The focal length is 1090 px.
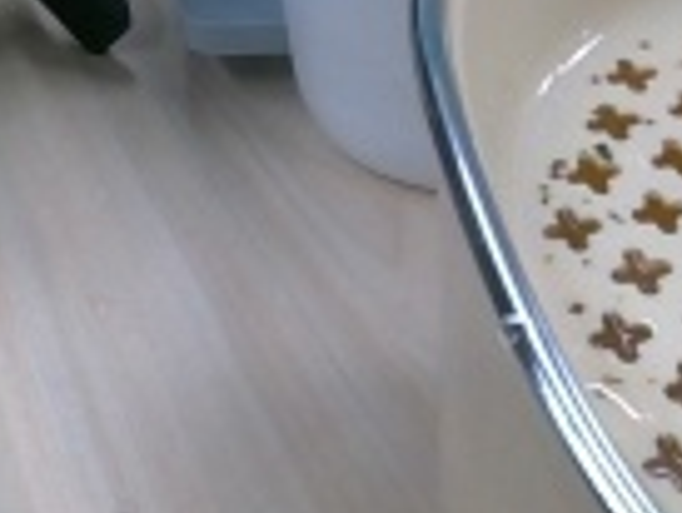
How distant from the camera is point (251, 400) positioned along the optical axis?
255 millimetres

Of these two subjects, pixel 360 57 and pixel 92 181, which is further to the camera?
pixel 92 181

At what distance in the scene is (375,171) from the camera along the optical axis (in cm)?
29.8

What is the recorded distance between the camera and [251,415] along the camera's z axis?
0.828 ft

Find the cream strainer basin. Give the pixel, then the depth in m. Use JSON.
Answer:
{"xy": [624, 356], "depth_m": 0.137}

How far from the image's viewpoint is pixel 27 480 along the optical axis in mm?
243

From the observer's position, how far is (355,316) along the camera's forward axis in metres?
0.271

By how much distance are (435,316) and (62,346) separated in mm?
94

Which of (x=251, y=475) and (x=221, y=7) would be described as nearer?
(x=251, y=475)

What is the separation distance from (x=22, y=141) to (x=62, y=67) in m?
0.033

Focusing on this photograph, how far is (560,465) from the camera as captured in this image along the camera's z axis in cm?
10.3

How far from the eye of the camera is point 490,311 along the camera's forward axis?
0.365 ft

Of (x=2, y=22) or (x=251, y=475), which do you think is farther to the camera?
(x=2, y=22)

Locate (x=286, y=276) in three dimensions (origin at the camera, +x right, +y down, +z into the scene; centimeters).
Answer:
(-1.5, 0.5, 28.0)

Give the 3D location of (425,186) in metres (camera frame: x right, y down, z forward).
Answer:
(0.022, -0.018, 0.294)

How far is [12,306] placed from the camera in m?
0.277

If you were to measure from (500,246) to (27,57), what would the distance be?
0.871 feet

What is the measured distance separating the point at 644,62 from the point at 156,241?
0.154 metres
